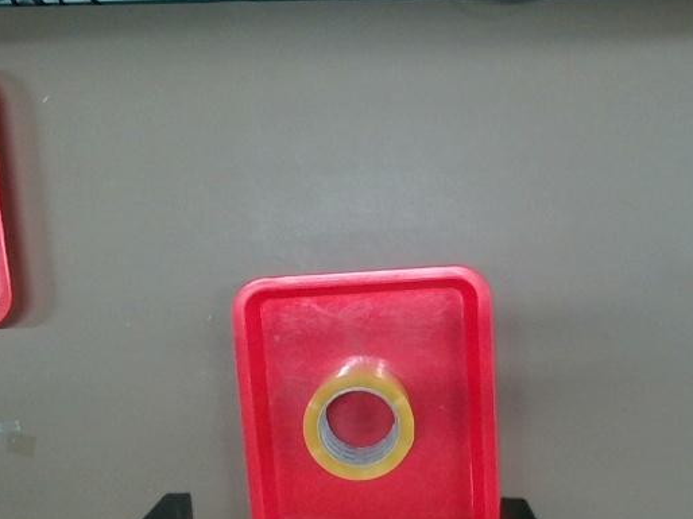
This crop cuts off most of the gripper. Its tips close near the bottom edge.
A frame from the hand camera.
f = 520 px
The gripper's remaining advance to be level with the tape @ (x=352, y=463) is 14.1 inches.
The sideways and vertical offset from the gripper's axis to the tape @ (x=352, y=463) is 0.7 inches to the left and 5.1 inches down.
